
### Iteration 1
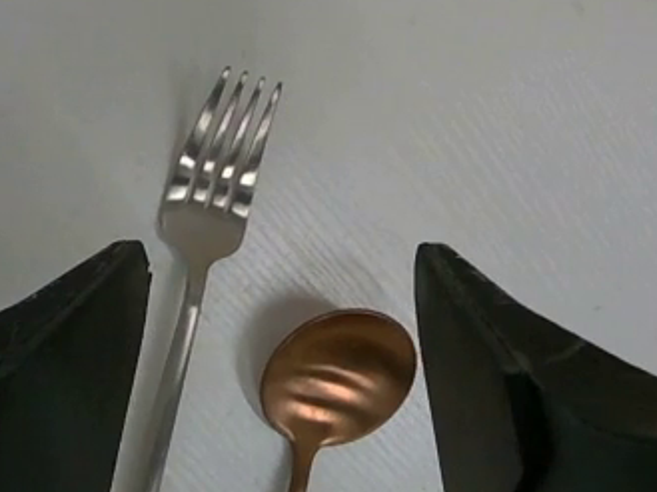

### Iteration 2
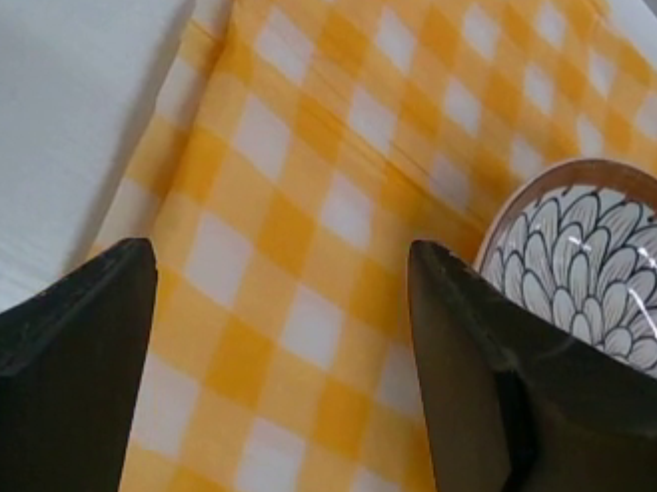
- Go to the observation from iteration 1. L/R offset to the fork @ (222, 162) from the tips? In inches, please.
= left by 0.9

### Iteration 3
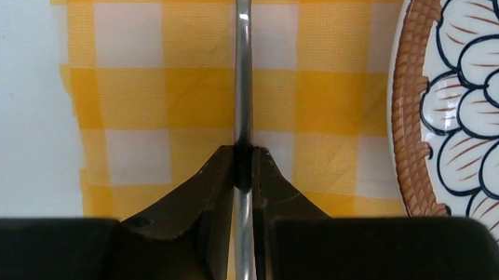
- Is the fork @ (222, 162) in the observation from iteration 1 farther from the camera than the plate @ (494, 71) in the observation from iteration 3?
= Yes
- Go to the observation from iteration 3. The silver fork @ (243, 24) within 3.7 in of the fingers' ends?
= Yes
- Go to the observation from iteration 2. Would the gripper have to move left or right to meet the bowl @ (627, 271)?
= right
